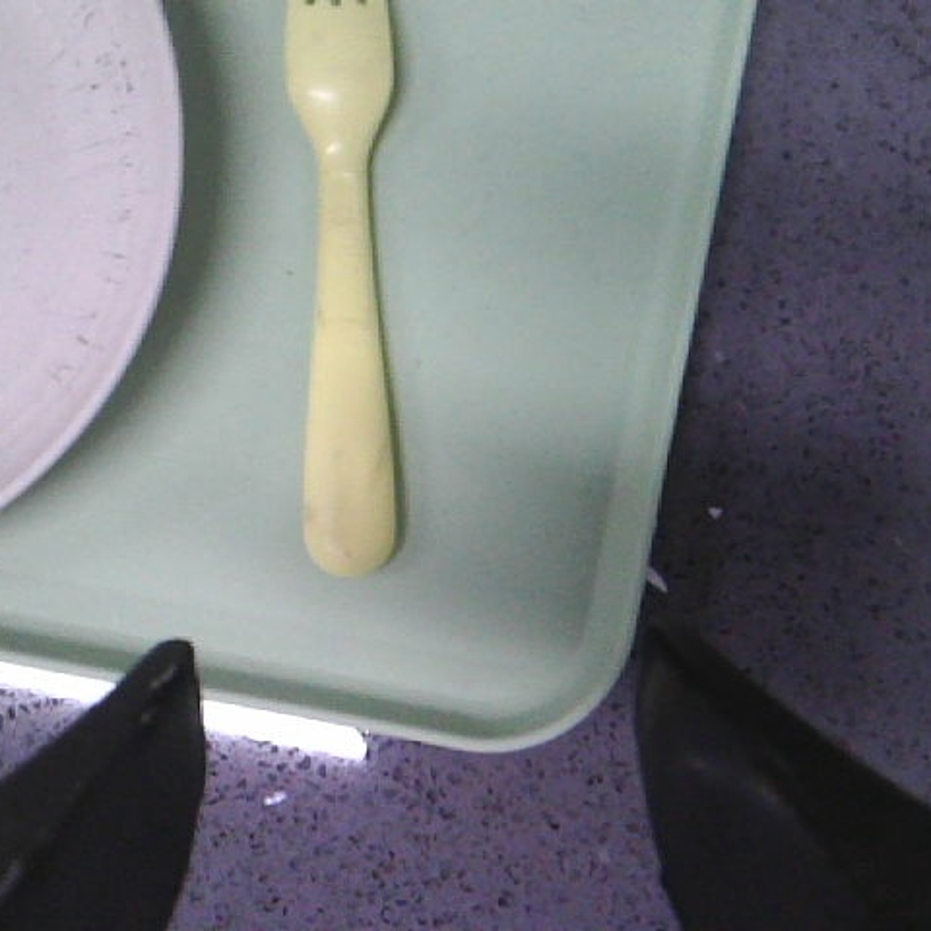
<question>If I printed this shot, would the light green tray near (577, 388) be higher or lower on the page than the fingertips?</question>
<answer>Higher.</answer>
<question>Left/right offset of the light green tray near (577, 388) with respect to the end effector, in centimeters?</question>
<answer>Right by 3.6 centimeters.</answer>
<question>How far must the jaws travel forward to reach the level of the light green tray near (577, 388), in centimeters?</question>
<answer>12.9 centimeters.</answer>
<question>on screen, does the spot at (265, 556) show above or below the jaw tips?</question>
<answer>Above.</answer>
